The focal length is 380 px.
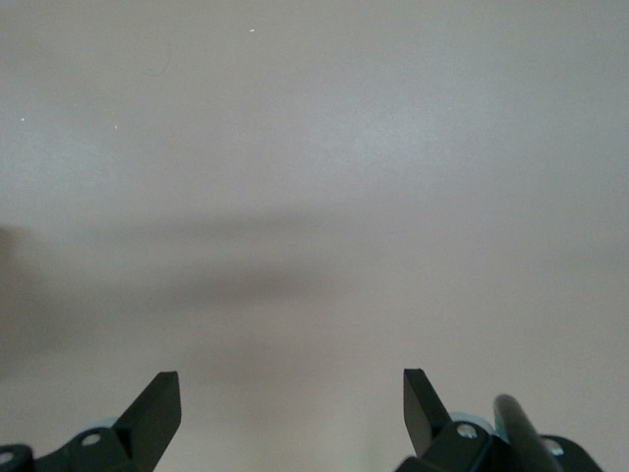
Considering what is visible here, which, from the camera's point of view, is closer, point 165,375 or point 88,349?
point 165,375

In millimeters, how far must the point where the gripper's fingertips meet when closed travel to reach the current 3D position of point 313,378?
478

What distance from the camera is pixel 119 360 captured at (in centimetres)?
61.6

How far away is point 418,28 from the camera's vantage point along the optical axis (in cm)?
52.3

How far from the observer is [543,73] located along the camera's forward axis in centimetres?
52.8

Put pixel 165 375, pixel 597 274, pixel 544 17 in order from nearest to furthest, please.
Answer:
pixel 165 375, pixel 544 17, pixel 597 274

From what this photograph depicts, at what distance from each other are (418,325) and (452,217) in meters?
0.175

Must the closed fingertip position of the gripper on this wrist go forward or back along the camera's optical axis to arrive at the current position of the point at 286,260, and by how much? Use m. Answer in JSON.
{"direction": "forward", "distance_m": 0.418}

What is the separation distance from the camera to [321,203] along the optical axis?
1.858 ft

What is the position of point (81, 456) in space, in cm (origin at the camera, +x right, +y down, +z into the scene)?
(-6.1, 5.6, 9.7)

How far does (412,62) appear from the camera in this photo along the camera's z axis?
53.1cm

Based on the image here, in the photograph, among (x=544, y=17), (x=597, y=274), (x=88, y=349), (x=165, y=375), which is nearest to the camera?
(x=165, y=375)

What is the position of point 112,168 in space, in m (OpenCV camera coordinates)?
(-0.307, -0.103, 0.567)

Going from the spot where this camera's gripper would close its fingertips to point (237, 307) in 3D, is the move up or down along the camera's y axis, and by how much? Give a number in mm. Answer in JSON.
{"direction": "down", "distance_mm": 50}

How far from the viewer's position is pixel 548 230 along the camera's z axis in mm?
563

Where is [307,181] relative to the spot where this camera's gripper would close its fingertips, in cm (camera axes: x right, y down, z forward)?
(-0.4, -14.2, 39.8)

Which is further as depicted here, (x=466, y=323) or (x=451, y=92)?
(x=466, y=323)

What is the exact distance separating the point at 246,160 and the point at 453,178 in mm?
305

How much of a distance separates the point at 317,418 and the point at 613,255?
524mm

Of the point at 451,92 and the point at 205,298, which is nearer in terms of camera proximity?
the point at 451,92

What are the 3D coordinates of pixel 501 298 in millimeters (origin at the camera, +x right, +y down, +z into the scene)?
(284, 94, 582)

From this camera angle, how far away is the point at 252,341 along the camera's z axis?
0.604 metres

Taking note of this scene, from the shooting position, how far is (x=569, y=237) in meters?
0.564

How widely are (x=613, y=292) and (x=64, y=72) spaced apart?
882 mm

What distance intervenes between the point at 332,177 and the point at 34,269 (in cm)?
49.1

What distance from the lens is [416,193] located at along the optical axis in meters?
0.560

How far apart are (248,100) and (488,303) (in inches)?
18.58
